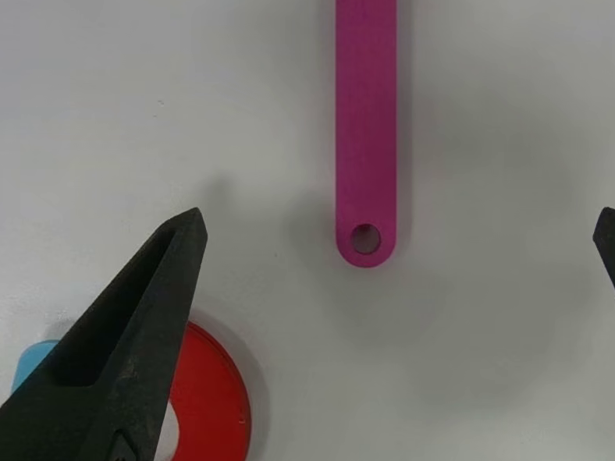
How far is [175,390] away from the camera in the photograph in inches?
6.06

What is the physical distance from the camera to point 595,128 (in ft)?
0.495

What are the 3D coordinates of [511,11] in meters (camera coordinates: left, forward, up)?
(-0.064, 0.154, 0.069)

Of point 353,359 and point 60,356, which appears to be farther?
point 353,359

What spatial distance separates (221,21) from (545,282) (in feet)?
0.439

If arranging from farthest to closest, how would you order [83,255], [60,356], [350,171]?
1. [83,255]
2. [350,171]
3. [60,356]

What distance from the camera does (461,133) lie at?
0.510 feet

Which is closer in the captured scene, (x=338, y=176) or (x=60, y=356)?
(x=60, y=356)

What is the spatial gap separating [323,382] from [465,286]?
54mm

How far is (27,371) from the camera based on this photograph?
15.4cm

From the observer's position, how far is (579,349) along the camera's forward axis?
152mm

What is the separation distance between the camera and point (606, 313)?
0.495 ft

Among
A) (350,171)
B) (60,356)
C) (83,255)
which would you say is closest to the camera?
(60,356)

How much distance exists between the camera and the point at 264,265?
0.163 m

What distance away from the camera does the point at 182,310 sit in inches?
4.30

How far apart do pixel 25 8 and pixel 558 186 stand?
180 mm

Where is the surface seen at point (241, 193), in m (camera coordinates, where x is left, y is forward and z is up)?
(0.020, 0.165, 0.012)

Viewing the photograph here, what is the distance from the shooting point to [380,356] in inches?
6.19

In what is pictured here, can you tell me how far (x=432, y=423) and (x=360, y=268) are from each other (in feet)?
0.180

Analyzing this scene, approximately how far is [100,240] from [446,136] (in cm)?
11.5

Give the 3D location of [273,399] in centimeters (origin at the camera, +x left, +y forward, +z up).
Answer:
(1.0, 16.0, -5.4)

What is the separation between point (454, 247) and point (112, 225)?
109mm

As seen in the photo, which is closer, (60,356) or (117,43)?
(60,356)
